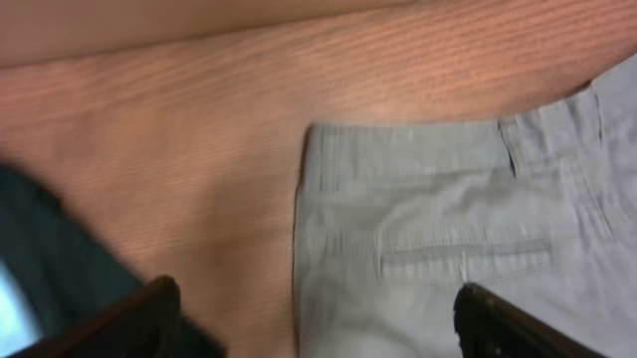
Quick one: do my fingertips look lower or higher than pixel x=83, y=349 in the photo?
The fingertips are higher in the photo.
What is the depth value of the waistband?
About 26 centimetres from the camera.
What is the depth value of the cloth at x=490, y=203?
About 26 centimetres from the camera.
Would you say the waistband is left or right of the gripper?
Right.
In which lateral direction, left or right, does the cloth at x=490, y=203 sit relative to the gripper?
I'd say right.
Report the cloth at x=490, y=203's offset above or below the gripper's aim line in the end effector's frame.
It's 6 centimetres down.
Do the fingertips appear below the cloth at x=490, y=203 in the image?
Yes.
